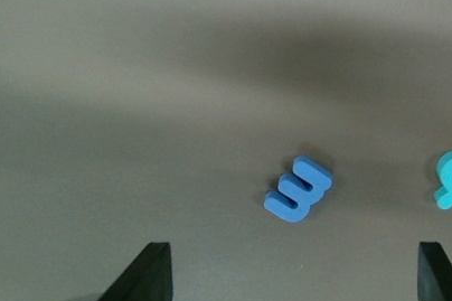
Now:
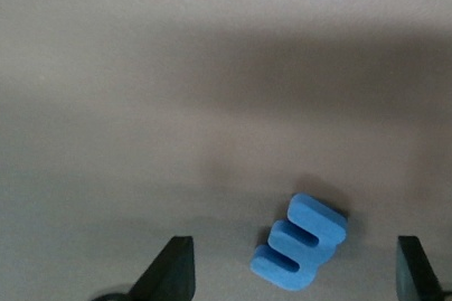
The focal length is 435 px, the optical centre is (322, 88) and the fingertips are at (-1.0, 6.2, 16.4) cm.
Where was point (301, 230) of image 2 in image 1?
[301, 180]
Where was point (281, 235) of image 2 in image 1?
[287, 183]
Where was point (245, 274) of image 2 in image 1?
[259, 211]
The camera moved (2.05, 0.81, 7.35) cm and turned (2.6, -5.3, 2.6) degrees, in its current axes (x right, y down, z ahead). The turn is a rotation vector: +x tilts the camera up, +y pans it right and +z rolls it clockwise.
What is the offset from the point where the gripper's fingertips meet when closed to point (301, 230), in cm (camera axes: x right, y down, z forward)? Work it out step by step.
Same point in image 1: (301, 180)
Lens distortion: small
With the camera's turn undone = (301, 180) rotated by (-2.6, 5.3, -2.6) degrees = (346, 201)
Parallax in x = 346 - 301 = 45 px
Pixels from centre = 346 - 322 = 24 px
Depth = (focal length · move right - pixels from centre · move ahead) / parallax = (435 · 2.05 - 24 · 7.35) / 45 = (891.75 - 176.4) / 45 = 715.35 / 45 = 15.9 cm
Right of the camera = (x - centre x) · depth / focal length = (301 - 322) · 15.9 / 435 = -0.8 cm
Down from the camera = (y - centre y) · depth / focal length = (230 - 88) · 15.9 / 435 = 5.2 cm
From the fingertips = (right, down, depth) - fingertips = (-0.8, 5.2, 15.9) - (-1.0, 6.2, 16.4) = (0.2, -1.0, -0.5) cm
If I closed now, would that point be between the fingertips? maybe
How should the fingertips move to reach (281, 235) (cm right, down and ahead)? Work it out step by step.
Same point in image 1: (287, 183)
Lens distortion: small
With the camera's turn undone = (287, 183) rotated by (-2.6, 5.3, -2.6) degrees = (332, 204)
Parallax in x = 332 - 281 = 51 px
Pixels from centre = 332 - 322 = 10 px
Depth = (focal length · move right - pixels from centre · move ahead) / parallax = (435 · 2.05 - 10 · 7.35) / 51 = (891.75 - 73.5) / 51 = 818.25 / 51 = 16.0 cm
Right of the camera = (x - centre x) · depth / focal length = (281 - 322) · 16.0 / 435 = -1.5 cm
Down from the camera = (y - centre y) · depth / focal length = (235 - 88) · 16.0 / 435 = 5.4 cm
From the fingertips = (right, down, depth) - fingertips = (-1.5, 5.4, 16.0) - (-1.0, 6.2, 16.4) = (-0.5, -0.8, -0.4) cm
If I closed now, would that point be between the fingertips? yes
